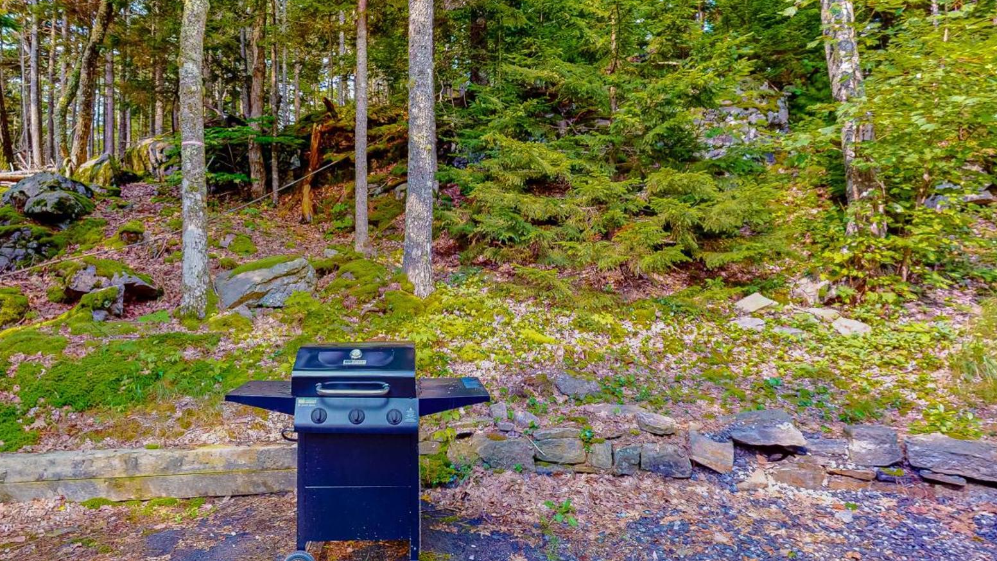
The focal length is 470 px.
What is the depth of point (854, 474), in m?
3.381
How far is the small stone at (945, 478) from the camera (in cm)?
323.4
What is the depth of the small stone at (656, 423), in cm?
384.2
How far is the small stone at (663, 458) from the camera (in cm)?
363.7
